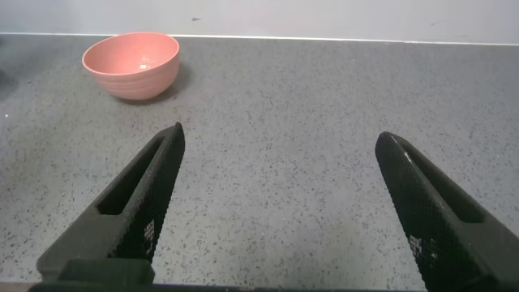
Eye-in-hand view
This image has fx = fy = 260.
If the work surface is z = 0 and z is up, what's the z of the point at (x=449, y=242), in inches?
Measured up from the work surface, the point at (x=449, y=242) is at 7.4 inches.
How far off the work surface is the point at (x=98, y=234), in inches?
Measured up from the work surface, the point at (x=98, y=234) is at 7.6 inches.
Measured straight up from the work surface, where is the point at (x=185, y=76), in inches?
Measured up from the work surface, the point at (x=185, y=76) is at 0.0 inches.
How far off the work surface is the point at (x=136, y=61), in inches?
Relative to the work surface, the height of the point at (x=136, y=61) is 1.3 inches.
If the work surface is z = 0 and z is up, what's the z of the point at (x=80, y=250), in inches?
The point at (x=80, y=250) is 7.7 inches above the work surface.
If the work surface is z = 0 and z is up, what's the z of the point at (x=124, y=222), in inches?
The point at (x=124, y=222) is 7.6 inches above the work surface.
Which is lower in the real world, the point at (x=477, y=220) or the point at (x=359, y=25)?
The one that's lower is the point at (x=359, y=25).
